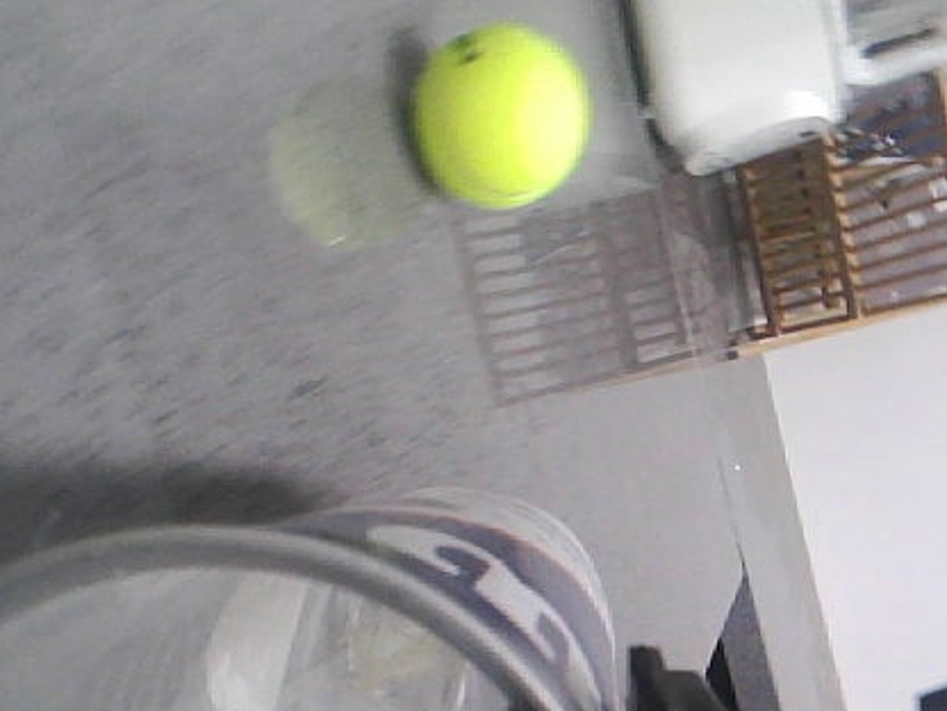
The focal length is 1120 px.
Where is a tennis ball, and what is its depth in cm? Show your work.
Location: (501, 101)
Endpoints: (413, 116), (588, 116)
Apparent size = 588 - 413 = 175 px
True size ≈ 6.3 cm
Distance from the camera = focal length · true size / apparent size = 1120 · 6.3 / 175 = 40.3 cm
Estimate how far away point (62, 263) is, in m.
0.212
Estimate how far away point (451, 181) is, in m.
0.412
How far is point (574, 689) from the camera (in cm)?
11.3
